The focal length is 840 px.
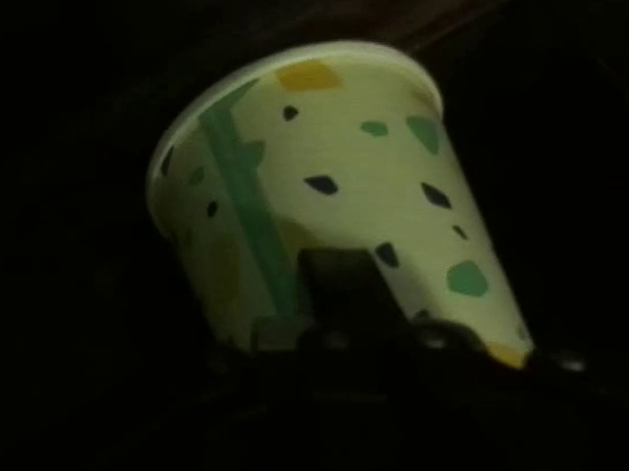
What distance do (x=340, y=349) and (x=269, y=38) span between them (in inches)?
4.52

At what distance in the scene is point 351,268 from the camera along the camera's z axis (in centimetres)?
15.4

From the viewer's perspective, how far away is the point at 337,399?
0.340ft

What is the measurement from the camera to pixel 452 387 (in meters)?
0.112

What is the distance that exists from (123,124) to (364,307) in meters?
0.106

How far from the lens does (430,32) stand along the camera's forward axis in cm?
22.8

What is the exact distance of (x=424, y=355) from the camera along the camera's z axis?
12.1cm

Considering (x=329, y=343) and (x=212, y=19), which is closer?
(x=329, y=343)

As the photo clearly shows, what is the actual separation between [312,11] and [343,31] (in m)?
0.012

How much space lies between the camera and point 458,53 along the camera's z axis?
0.236m

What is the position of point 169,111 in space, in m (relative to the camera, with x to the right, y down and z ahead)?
(-0.039, -0.033, 0.220)

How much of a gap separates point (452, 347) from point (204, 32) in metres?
0.118

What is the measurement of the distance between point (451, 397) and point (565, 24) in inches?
5.16

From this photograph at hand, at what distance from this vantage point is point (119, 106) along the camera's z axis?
21.6 centimetres

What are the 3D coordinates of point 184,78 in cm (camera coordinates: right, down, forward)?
(-3.4, -4.1, 21.5)

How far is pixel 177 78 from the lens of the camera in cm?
21.4

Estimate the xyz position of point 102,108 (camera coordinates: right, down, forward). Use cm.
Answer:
(-5.6, -3.4, 21.6)

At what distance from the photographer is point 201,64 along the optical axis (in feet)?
0.700

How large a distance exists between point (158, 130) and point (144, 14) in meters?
0.036
